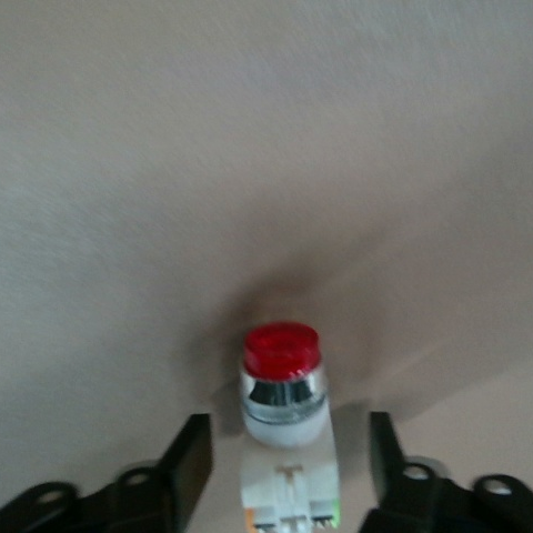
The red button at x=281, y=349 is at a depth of 12.9 cm.
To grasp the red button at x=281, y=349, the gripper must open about 2.2 cm.
